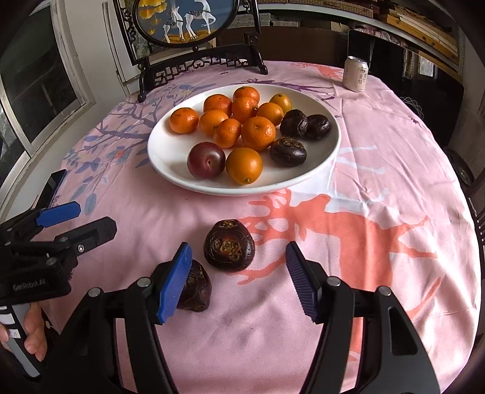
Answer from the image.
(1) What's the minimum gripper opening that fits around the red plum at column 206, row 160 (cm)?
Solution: 3.9 cm
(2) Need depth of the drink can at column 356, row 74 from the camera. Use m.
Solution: 0.314 m
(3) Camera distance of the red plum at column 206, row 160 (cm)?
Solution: 17.8 cm
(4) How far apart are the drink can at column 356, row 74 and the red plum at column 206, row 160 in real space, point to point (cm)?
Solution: 43.6 cm
